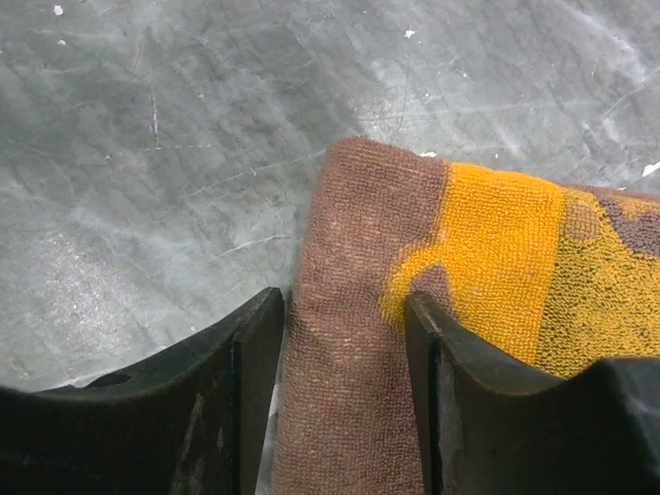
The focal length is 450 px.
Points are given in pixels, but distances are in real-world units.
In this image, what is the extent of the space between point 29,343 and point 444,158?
15.3 centimetres

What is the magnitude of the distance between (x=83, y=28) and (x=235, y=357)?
0.128 meters

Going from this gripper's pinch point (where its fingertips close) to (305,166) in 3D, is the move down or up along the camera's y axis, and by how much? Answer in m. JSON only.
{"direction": "up", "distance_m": 0.047}

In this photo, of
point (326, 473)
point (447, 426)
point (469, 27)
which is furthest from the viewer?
point (469, 27)

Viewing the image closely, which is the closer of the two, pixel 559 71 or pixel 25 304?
pixel 25 304

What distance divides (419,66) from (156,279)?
0.398ft

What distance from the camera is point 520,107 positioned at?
170 millimetres

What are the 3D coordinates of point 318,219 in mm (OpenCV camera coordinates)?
(-4, -10, 151)

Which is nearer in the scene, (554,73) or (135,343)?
(135,343)

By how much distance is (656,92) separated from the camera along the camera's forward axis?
0.177 m

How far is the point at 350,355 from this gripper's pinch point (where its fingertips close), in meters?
0.018

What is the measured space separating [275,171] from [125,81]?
58 millimetres

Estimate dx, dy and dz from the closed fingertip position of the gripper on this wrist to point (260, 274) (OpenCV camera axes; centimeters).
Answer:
(-2.8, -0.9, 0.6)

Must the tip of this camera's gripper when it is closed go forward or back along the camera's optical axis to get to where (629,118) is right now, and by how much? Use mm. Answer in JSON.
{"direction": "forward", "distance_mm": 26}

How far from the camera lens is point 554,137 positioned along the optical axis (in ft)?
0.560

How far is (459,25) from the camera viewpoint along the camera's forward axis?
16.9cm

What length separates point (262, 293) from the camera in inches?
5.64

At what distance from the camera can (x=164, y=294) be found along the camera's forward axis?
0.498 feet

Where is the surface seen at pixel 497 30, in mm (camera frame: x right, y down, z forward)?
(66, -85, 170)

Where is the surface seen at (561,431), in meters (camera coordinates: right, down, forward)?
(0.021, 0.017, 0.040)

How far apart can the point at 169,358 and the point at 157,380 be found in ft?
0.046

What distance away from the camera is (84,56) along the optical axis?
15.3 cm

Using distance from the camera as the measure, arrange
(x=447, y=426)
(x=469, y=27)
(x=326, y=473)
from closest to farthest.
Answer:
(x=447, y=426)
(x=326, y=473)
(x=469, y=27)

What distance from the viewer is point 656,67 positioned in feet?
0.583

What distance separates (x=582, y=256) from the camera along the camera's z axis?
0.469 feet

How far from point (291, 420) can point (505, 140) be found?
0.129 metres
